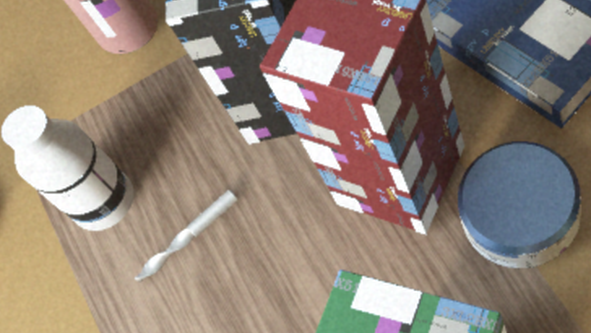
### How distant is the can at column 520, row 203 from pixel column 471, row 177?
about 4.0 centimeters

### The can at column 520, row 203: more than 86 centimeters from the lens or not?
no

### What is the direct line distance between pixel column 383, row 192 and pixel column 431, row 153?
about 4.1 centimeters

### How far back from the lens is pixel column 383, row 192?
about 67.9 centimeters

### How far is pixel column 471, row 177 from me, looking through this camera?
about 69.2 centimeters

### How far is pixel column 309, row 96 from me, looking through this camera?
about 58.8 centimeters

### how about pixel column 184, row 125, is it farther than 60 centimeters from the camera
yes

